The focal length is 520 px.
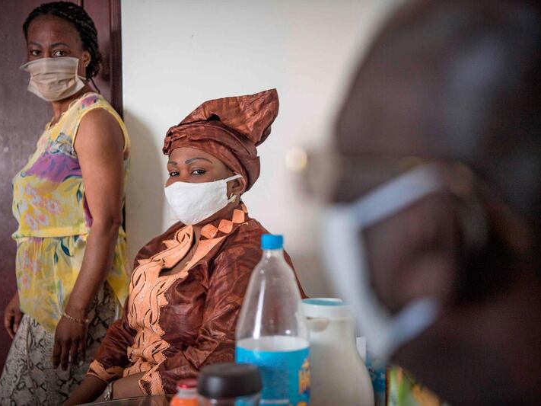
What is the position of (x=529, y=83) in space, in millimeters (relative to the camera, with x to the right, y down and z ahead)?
(360, -166, 734)

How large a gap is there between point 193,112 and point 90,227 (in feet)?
1.49

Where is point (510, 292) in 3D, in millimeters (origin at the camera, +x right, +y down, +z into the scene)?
(346, 128, 759)

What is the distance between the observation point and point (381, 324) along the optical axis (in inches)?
34.6

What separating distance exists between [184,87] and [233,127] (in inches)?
8.3

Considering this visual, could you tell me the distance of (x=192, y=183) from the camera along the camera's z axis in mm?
1260

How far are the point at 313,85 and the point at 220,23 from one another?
0.34 m

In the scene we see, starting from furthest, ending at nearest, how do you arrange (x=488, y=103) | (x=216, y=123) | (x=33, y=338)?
(x=33, y=338), (x=216, y=123), (x=488, y=103)

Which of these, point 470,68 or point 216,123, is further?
point 216,123

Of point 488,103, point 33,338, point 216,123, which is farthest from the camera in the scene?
point 33,338

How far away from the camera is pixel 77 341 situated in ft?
4.80

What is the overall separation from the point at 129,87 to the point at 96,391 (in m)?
0.81

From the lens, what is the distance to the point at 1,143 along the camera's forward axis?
1.58 m

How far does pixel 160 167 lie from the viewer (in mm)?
1433

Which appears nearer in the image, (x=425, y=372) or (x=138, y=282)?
(x=425, y=372)

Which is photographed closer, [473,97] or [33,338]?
[473,97]

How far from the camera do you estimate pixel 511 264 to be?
75 centimetres

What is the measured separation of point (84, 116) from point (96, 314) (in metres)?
0.56

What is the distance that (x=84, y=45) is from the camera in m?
1.50

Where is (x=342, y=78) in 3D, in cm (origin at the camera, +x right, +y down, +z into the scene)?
(15, -26, 111)

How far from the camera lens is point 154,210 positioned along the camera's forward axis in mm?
1454

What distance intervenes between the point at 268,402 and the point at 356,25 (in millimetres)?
744

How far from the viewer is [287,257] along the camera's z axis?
1146 mm
